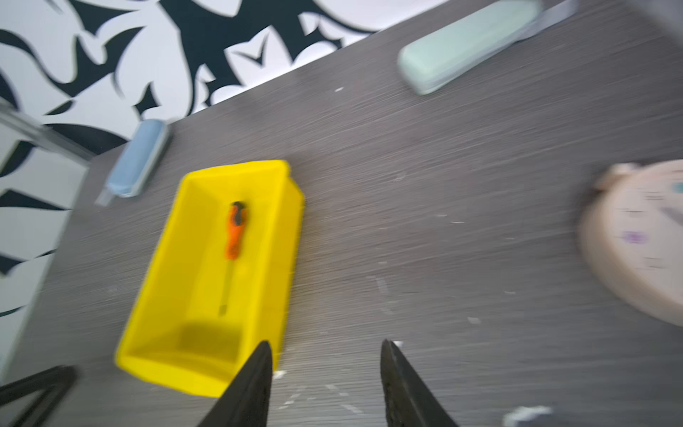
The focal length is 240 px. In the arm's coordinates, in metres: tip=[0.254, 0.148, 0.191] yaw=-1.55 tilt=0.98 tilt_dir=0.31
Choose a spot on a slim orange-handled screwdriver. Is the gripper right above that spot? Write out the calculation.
Slim orange-handled screwdriver: pixel (238, 209)
Spot straight below the gripper: (397, 340)
Error right in the picture ≈ -0.202 m
Error up in the picture ≈ 0.159 m
Picture right, in the arm's axes = (cos(yaw), sin(yaw)) = (cos(-1.55), sin(-1.55)) = (0.021, -1.000)
Picture up, in the arm's axes = (-sin(yaw), cos(yaw)) = (1.000, 0.021)
Move = error right * picture right + error up * picture up = -0.202 * (0.021, -1.000) + 0.159 * (1.000, 0.021) = (0.155, 0.205) m
Goal = tip + move = (0.254, 0.148) + (0.155, 0.205) = (0.409, 0.353) m
Length of the move = sqrt(0.155^2 + 0.205^2) = 0.257 m
Lined up (within 0.02 m)? 0.257 >= 0.02, so no
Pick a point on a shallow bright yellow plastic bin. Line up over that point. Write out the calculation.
Shallow bright yellow plastic bin: pixel (186, 349)
Spot straight below the gripper: (397, 340)
Error right in the picture ≈ -0.277 m
Error up in the picture ≈ -0.010 m
Picture right, in the arm's axes = (cos(yaw), sin(yaw)) = (cos(-1.55), sin(-1.55)) = (0.021, -1.000)
Picture up, in the arm's axes = (-sin(yaw), cos(yaw)) = (1.000, 0.021)
Move = error right * picture right + error up * picture up = -0.277 * (0.021, -1.000) + (-0.010) * (1.000, 0.021) = (-0.016, 0.277) m
Goal = tip + move = (0.254, 0.148) + (-0.016, 0.277) = (0.238, 0.425) m
Length of the move = sqrt((-0.016)^2 + 0.277^2) = 0.277 m
Lined up before moving (within 0.02 m)? 0.277 >= 0.02, so no
